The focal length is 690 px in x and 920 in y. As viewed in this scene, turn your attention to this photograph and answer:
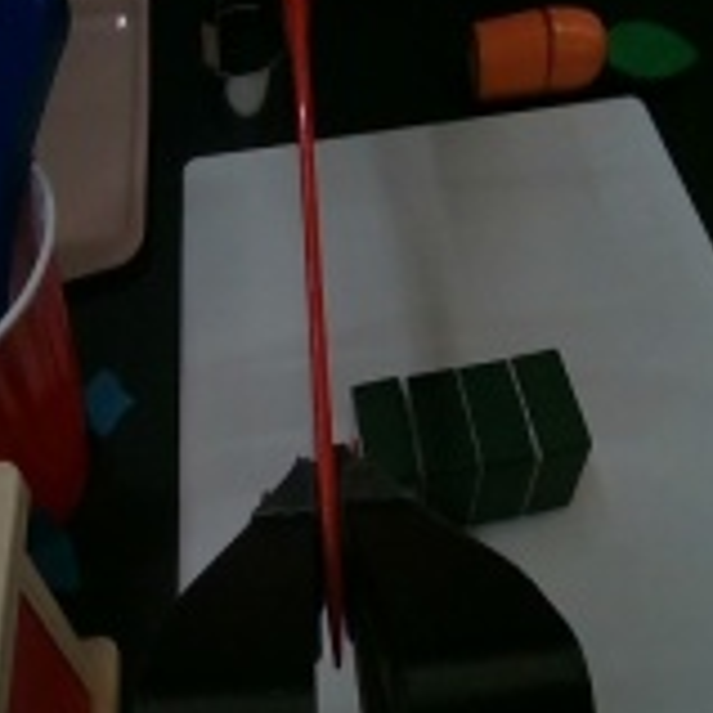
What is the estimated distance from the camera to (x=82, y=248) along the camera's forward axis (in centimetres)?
36.0

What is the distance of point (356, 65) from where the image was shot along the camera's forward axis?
1.454 feet

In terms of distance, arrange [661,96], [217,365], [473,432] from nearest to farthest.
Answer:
[473,432]
[217,365]
[661,96]

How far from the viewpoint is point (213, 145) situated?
0.403 meters

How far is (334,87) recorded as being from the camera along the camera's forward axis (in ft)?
1.420

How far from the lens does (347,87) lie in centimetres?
43.2

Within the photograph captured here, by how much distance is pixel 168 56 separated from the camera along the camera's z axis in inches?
17.74

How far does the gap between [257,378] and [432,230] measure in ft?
0.361

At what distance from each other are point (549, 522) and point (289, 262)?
15.6 centimetres

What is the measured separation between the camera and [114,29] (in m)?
0.462

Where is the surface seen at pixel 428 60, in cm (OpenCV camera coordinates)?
(4.5, -14.0, 44.2)

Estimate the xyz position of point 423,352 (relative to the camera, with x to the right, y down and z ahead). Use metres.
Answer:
(0.031, -0.002, 0.324)

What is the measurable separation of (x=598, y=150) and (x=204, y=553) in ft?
0.870

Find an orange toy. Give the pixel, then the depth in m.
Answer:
[540,51], 0.397 m

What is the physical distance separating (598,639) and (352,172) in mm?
218

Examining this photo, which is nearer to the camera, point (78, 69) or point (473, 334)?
point (473, 334)

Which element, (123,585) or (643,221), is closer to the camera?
(123,585)

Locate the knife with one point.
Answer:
(307, 195)

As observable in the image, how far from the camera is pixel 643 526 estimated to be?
284 millimetres

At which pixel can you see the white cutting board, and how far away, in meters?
(585, 239), 0.356 meters

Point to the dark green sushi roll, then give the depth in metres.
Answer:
[477, 432], 0.257 metres
